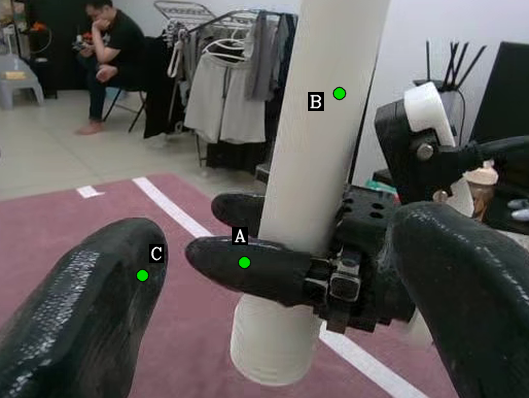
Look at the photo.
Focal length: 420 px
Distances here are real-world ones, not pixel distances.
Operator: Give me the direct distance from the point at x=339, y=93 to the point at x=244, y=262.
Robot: The Euclidean distance from the point at x=339, y=93 to the point at x=244, y=262 measures 0.080 m.
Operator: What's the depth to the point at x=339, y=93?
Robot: From where the picture was taken, the point at x=339, y=93 is about 0.167 m away.
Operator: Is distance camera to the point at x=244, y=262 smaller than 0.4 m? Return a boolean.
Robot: True
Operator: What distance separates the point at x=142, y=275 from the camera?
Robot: The point at x=142, y=275 appears at a camera distance of 0.082 m.
